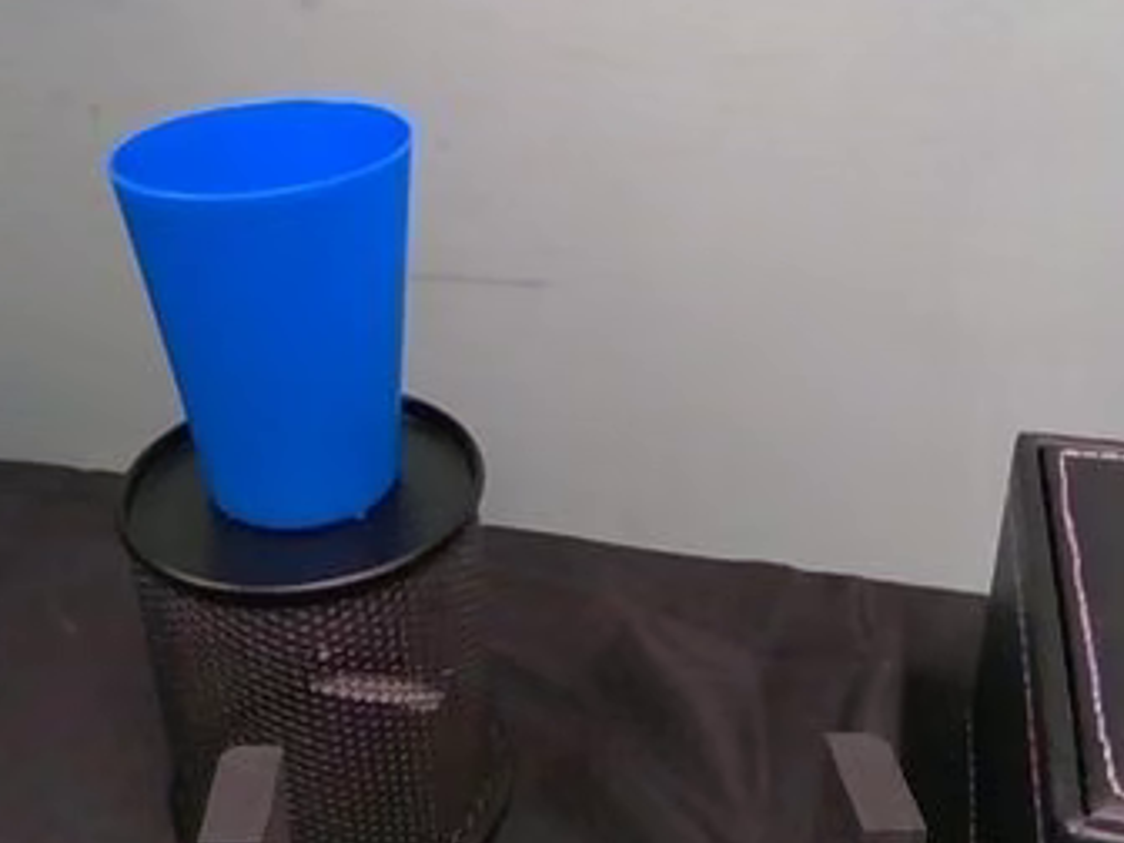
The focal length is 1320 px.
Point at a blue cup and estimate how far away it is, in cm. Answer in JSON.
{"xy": [265, 209], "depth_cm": 24.4}
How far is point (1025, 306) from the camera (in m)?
0.662
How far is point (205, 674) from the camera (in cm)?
28.3
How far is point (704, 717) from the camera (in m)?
0.364
